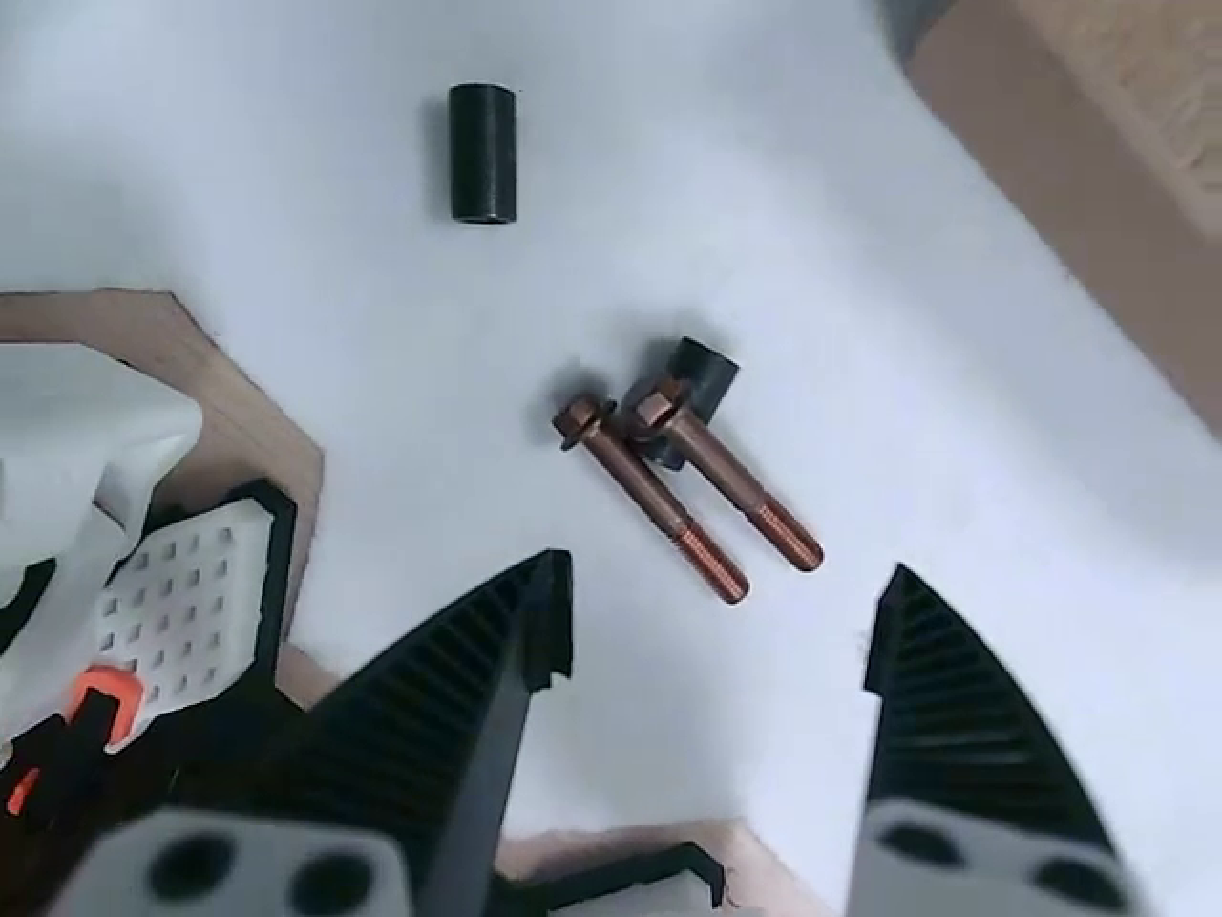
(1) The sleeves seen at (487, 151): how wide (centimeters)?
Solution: 1.7
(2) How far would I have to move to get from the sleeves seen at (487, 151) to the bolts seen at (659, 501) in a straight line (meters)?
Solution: 0.100
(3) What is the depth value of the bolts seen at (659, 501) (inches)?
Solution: 9.1
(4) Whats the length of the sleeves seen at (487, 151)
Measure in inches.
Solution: 1.3
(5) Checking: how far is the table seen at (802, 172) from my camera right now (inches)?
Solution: 8.9
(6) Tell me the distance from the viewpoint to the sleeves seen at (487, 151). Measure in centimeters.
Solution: 21.8
